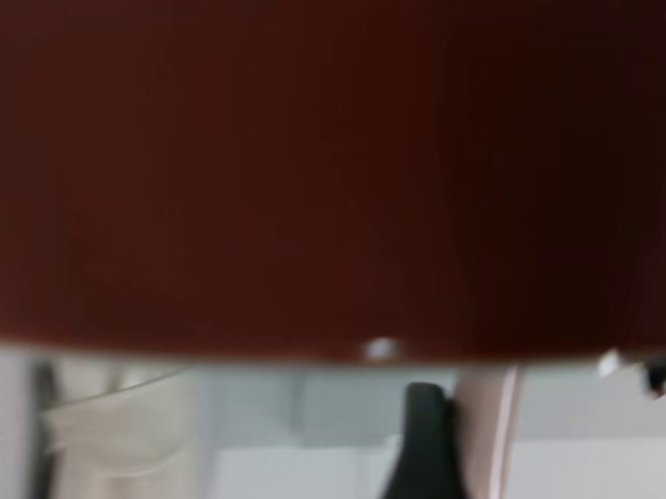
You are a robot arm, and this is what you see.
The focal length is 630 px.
Question: is the spot at pixel x=437, y=420 nearer to camera compared to the spot at pixel x=30, y=451
Answer: Yep.

Question: depth from camera for the spot at pixel x=602, y=448
Answer in inches. Roughly is fine.
Answer: The spot at pixel x=602, y=448 is at a depth of 29 inches.

Question: Which is closer to the camera if you compare the spot at pixel x=664, y=430 and the spot at pixel x=412, y=453?
Answer: When the spot at pixel x=664, y=430 and the spot at pixel x=412, y=453 are compared by distance to the camera, the closer is the spot at pixel x=412, y=453.

Question: i need the depth for the spot at pixel x=538, y=461
Answer in inches. Roughly is fine.
Answer: Looking through the camera, the spot at pixel x=538, y=461 is about 30 inches away.

